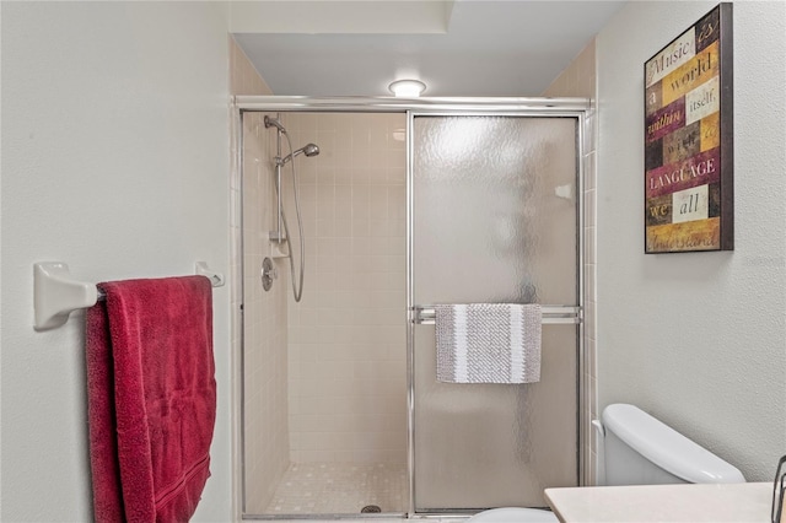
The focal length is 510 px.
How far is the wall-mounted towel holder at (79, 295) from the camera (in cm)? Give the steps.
Opposite edges: (32, 284), (224, 284)
Actual size ≈ 31.7 cm
Size in pixels = 224 - 32 = 192 px
Depth = focal length × actual size / size in pixels = 510 × 31.7 / 192 = 84.2 cm
